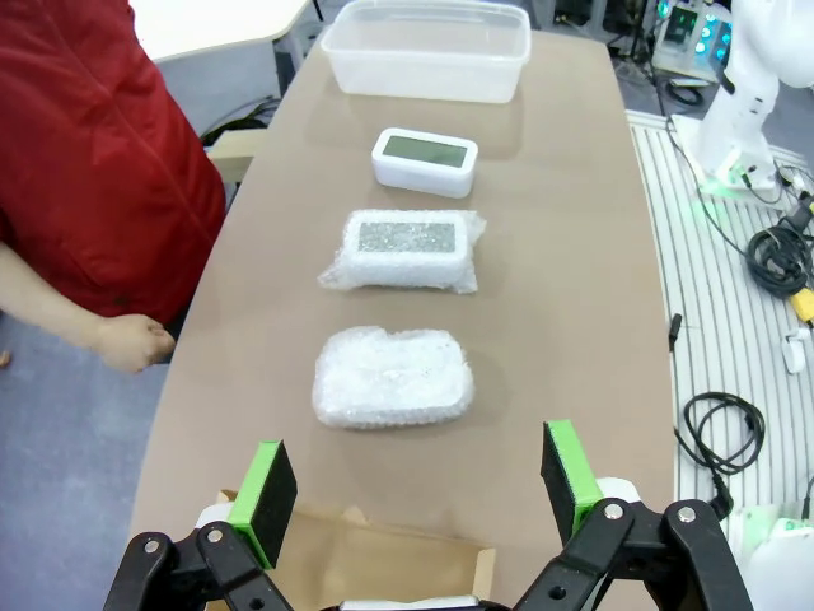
Turn the image upside down: which of the plain bubble-wrapped clock located at [392, 377] or the bare white clock located at [426, 161] would now appear higher?
Answer:
the plain bubble-wrapped clock
After turning the picture upside down, would the bare white clock located at [426, 161] end up nearer the top edge than the plain bubble-wrapped clock located at [392, 377]?
Answer:
no
